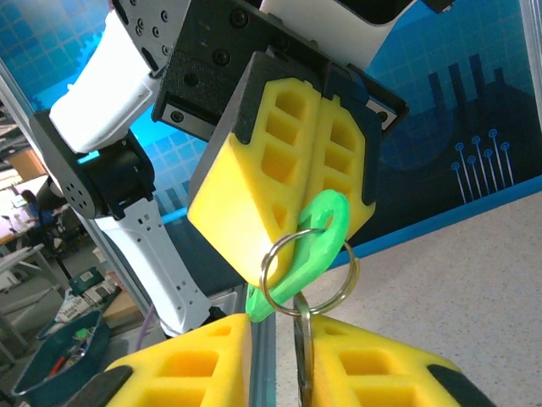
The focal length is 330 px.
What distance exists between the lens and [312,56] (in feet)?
0.399

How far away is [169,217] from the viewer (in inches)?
30.82

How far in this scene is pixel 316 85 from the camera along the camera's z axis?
0.379ft

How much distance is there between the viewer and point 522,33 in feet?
2.144

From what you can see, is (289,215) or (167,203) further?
(167,203)

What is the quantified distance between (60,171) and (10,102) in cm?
46.4

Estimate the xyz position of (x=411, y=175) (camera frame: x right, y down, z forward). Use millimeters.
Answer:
(314, -72, 747)

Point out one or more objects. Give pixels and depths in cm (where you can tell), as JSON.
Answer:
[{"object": "metal key", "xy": [302, 352]}, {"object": "keyring", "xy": [265, 270]}, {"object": "flat green plastic tag", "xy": [315, 244], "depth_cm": 7.8}]

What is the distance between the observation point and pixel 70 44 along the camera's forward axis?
66.8 cm

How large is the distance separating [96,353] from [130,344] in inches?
2.96

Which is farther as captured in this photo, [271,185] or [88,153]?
[88,153]

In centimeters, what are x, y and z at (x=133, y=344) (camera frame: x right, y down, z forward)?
(-33.1, 32.8, 78.4)

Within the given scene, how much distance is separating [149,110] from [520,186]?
84.3 cm

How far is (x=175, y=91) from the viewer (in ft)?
0.446

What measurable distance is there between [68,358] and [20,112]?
58.4 cm

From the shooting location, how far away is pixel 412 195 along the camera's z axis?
763mm

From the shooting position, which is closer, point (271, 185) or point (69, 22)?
point (271, 185)

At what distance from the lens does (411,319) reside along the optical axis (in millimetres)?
512
